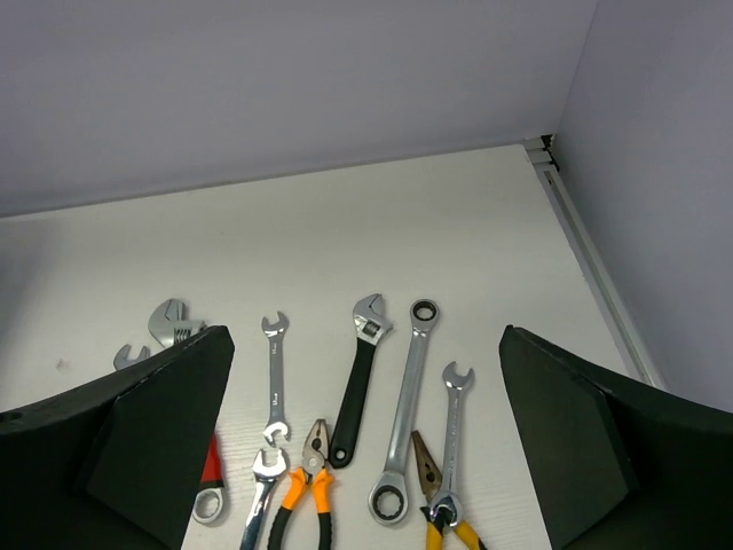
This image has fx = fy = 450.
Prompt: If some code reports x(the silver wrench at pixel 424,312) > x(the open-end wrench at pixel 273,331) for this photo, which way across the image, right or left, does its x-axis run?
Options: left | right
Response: right

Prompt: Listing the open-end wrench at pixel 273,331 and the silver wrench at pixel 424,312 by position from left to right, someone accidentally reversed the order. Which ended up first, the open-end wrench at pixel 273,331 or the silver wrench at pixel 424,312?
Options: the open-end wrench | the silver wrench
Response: the silver wrench

